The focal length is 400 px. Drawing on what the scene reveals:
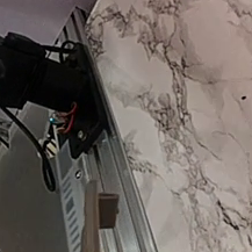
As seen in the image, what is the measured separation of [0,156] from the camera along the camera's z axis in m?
0.801

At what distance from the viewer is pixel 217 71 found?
0.324 meters

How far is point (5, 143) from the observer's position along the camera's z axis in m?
0.769

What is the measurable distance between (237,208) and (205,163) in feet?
0.170

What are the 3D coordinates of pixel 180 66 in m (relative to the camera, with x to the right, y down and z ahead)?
(0.051, -0.055, 0.369)

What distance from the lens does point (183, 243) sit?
293 millimetres

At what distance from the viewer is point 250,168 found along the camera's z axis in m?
0.265

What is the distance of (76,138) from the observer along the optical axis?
49.1cm

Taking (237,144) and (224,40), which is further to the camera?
(224,40)

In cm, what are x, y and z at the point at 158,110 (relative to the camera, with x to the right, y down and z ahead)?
(3.1, -1.4, 37.9)

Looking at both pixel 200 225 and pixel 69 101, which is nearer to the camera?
pixel 200 225

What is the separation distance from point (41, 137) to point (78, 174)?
176mm

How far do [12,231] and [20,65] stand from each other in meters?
0.289

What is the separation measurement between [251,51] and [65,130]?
262mm

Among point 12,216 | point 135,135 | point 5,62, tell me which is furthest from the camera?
point 12,216

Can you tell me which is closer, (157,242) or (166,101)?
(157,242)

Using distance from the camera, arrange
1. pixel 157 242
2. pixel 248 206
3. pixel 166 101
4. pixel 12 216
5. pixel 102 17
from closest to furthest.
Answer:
pixel 248 206, pixel 157 242, pixel 166 101, pixel 102 17, pixel 12 216

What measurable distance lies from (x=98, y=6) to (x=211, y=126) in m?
0.354

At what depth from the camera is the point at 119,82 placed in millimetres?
462

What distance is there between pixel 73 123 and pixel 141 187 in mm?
170

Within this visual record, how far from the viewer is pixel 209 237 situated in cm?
27.4

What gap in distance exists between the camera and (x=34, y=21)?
2.213 feet

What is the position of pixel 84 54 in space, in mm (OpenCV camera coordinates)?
(-59, -104, 570)
